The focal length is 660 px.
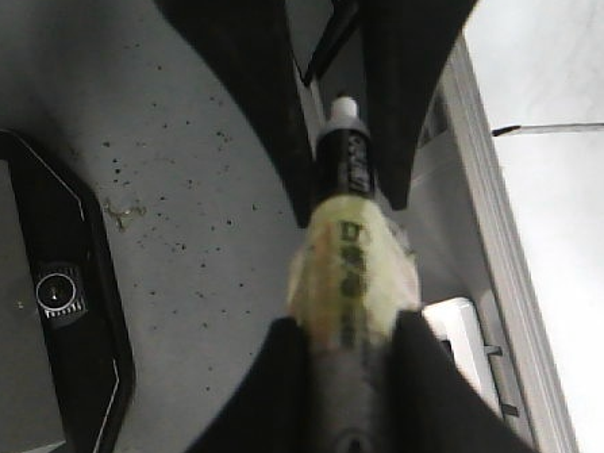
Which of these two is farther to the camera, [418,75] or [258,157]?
[258,157]

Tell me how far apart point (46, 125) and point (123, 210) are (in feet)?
0.627

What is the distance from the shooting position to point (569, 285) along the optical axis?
303 millimetres

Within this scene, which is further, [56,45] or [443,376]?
[56,45]

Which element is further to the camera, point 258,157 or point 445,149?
point 258,157

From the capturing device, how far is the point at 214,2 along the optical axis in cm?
11.0

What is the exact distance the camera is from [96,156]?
1.128 m

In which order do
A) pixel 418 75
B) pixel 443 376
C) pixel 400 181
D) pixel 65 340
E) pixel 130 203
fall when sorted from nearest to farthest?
pixel 443 376 → pixel 418 75 → pixel 400 181 → pixel 65 340 → pixel 130 203

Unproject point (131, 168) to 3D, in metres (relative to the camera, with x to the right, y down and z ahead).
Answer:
(-0.286, -0.099, 1.132)

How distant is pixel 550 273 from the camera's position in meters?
0.308

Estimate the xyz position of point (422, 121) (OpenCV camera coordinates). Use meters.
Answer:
(0.026, -0.022, 0.138)

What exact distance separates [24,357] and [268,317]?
419 mm

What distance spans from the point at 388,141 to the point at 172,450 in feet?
3.338

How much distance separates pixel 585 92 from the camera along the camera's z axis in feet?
0.958

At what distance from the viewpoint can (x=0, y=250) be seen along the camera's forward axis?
31.62 inches

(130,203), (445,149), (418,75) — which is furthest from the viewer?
(130,203)

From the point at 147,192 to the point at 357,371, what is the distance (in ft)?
3.495

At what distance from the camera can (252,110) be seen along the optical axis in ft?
0.428

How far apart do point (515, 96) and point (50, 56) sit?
101.2cm

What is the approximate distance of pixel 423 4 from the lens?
11.7cm

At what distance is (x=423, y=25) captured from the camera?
12.0 cm

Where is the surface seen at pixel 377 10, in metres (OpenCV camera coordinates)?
(0.014, -0.041, 0.122)

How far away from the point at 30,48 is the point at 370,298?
117.4 centimetres
